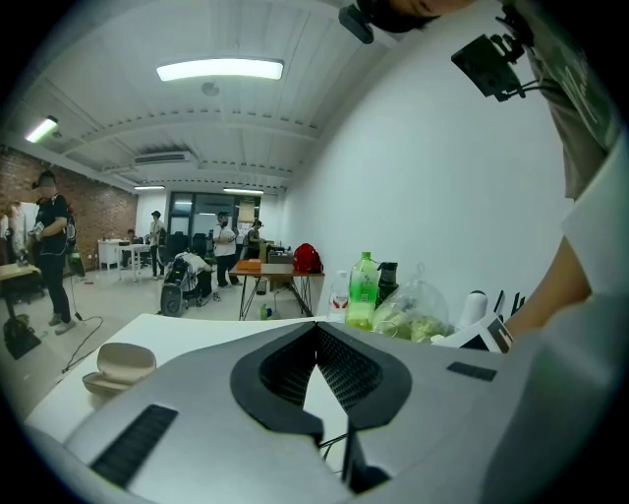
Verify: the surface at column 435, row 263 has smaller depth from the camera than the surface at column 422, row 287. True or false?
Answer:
false
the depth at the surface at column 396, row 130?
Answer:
around 0.718 metres
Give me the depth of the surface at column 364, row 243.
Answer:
around 1.042 metres
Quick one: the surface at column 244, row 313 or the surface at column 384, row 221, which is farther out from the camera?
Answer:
the surface at column 244, row 313
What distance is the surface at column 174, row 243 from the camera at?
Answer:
around 3.401 metres
